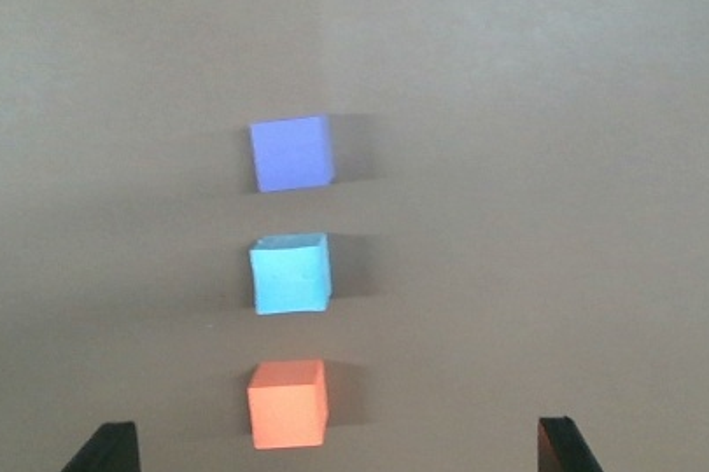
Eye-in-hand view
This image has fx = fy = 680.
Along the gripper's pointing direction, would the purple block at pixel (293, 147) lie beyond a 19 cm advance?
Yes.
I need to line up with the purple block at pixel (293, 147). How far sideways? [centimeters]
Left 6.4 cm.
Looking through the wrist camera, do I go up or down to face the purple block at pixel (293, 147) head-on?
Up.
